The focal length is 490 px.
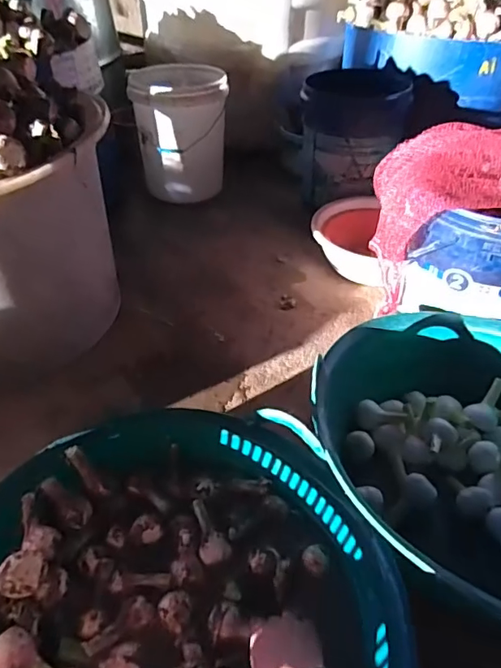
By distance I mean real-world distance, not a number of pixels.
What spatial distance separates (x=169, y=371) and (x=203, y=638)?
55.9cm

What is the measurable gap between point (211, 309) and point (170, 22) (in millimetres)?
1117

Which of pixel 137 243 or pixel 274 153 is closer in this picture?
pixel 137 243

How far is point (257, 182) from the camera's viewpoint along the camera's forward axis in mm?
1714

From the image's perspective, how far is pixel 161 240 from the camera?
1535 millimetres

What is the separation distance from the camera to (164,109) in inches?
55.82

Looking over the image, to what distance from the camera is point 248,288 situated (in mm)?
1271

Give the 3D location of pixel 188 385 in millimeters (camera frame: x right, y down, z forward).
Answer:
(-130, 109, 1017)

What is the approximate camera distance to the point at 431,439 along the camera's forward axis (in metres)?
0.83

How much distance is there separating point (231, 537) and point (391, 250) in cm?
59.3

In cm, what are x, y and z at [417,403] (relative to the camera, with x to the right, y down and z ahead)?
(29.7, 12.5, 88.7)

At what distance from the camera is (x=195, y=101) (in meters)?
1.44

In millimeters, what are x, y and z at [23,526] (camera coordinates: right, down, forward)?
(-296, 251, 628)

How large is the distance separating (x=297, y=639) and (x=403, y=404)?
49.6 centimetres

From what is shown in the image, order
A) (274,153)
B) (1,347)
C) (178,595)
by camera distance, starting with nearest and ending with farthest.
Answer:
(178,595) → (1,347) → (274,153)

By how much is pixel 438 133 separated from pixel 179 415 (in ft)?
2.47

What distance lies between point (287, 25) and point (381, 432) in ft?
4.55

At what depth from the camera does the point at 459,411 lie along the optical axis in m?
0.88

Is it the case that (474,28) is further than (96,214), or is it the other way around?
(474,28)

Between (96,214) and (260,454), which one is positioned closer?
(260,454)

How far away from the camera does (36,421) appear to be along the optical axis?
3.248 ft

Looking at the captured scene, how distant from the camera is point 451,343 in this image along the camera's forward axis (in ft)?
3.02

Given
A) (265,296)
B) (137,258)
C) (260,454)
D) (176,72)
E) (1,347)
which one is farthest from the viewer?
(176,72)
